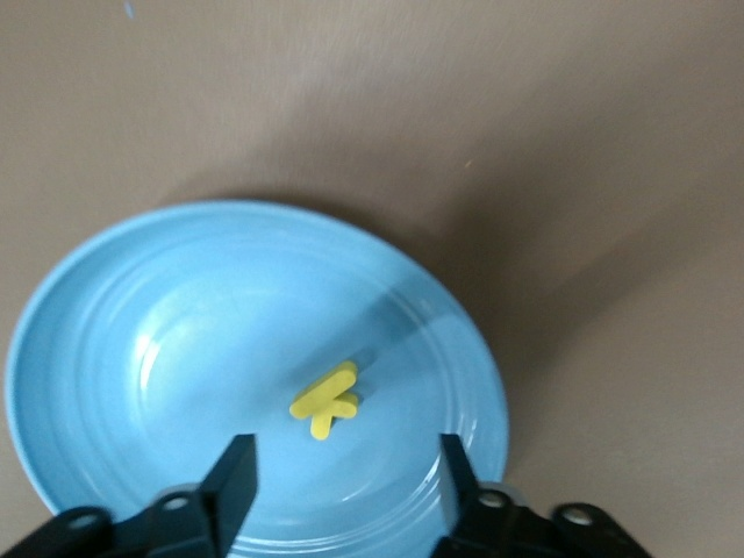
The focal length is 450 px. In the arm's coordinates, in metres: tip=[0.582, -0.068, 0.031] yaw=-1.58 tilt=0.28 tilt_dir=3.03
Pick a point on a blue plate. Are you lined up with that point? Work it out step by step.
Blue plate: pixel (93, 314)
Where the gripper would land: (352, 413)
Gap right in the picture ≈ -0.101 m
Gap up in the picture ≈ 0.044 m
Picture right, in the arm's axes = (cos(yaw), sin(yaw)) = (cos(-1.58), sin(-1.58)) = (-0.009, -1.000)
Picture up, in the arm's axes = (-sin(yaw), cos(yaw)) = (1.000, -0.009)
Move = gap right × picture right + gap up × picture up = -0.101 × (-0.009, -1.000) + 0.044 × (1.000, -0.009) = (0.045, 0.101) m
New position = tip + move = (0.582, -0.068) + (0.045, 0.101) = (0.627, 0.033) m
Length of the move = √(0.045² + 0.101²) = 0.111 m
Lined up (within 0.02 m)? 0.111 ≥ 0.02, so no
